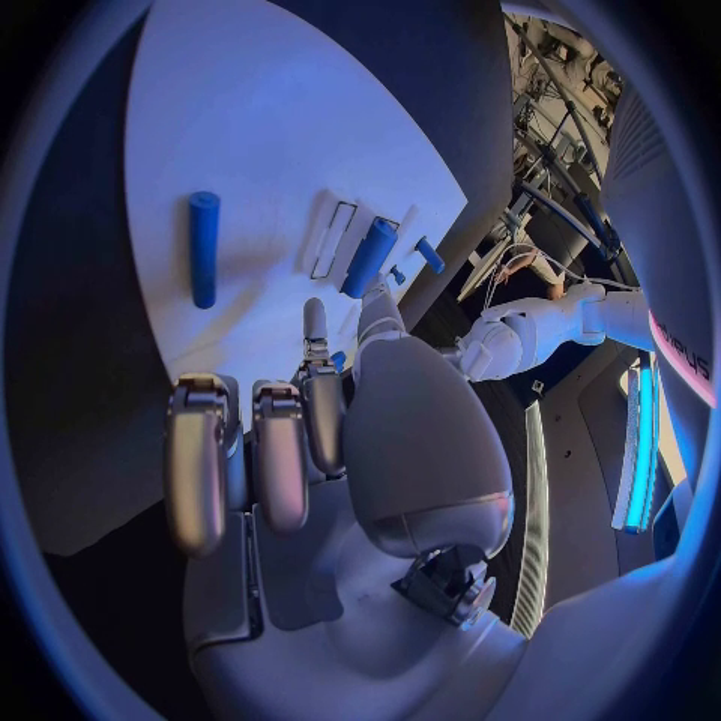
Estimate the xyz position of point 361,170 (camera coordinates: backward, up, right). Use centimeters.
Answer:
(-11.8, 10.6, 0.4)

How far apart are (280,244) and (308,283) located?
5.2 centimetres

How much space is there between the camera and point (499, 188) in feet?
1.051

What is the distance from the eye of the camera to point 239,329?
149 mm

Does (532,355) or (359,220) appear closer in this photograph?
(359,220)

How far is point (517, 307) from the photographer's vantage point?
323 millimetres

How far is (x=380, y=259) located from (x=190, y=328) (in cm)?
15.0

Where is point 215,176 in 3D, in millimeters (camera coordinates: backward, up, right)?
(-65, 67, -64)

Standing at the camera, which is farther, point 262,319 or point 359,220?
point 262,319

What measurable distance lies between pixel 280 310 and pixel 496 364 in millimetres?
358

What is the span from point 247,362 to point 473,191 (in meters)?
0.386

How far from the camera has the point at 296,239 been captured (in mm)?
128

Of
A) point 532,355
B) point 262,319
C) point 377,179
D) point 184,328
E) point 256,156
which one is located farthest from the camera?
point 532,355

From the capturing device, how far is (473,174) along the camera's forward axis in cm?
21.8

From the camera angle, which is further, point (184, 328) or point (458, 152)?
point (458, 152)

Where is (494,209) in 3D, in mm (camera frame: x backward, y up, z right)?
(-411, 323, 375)

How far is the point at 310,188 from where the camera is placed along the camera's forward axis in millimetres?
106

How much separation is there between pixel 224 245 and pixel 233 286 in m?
0.028

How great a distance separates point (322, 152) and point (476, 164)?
0.250m

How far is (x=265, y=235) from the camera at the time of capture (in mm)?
108

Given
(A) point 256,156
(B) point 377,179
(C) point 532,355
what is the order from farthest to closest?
1. (C) point 532,355
2. (B) point 377,179
3. (A) point 256,156

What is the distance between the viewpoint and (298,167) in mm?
91

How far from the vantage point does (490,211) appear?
1.285 ft
